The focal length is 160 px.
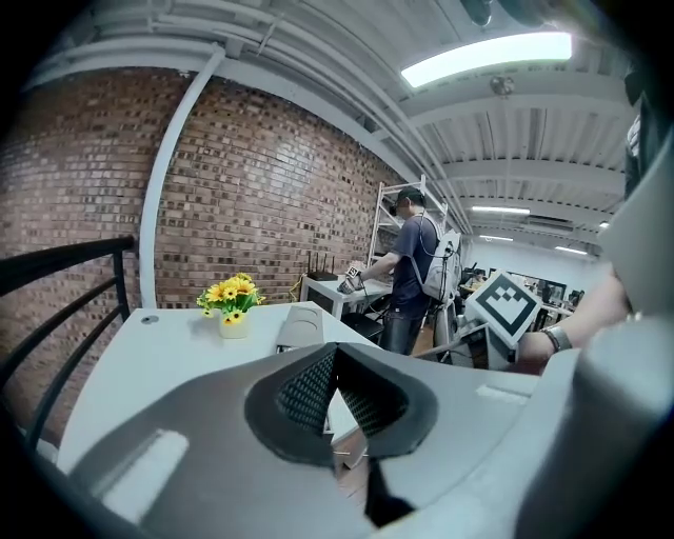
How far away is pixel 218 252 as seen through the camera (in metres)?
1.01

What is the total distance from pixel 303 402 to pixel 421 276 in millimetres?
1062

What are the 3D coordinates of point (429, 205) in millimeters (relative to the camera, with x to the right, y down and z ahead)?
(1222, -810, 1864)

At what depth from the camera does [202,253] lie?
36.87 inches

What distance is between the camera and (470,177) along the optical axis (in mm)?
2025

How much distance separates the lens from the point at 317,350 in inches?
3.68

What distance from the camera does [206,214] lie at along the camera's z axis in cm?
90.5

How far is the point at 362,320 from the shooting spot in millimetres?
1436

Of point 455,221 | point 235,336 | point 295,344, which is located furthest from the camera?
point 455,221

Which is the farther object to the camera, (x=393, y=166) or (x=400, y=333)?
(x=393, y=166)

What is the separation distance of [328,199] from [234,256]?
1.00m

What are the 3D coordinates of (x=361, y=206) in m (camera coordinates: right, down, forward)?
(0.294, -0.714, 1.812)

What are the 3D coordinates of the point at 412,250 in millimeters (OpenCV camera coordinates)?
(459, -102, 915)

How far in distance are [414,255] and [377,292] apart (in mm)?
453

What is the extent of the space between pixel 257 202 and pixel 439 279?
1.40 m

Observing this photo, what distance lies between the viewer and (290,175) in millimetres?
1225

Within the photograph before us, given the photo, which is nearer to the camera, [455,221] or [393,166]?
[393,166]

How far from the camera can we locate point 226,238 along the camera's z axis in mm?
1028

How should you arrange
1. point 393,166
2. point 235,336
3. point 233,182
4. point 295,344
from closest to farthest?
point 295,344 < point 235,336 < point 233,182 < point 393,166

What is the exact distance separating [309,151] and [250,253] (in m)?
1.06

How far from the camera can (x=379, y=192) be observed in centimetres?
191.3

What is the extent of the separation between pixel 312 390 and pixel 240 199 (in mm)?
1321

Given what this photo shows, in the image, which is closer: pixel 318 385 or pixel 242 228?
pixel 318 385
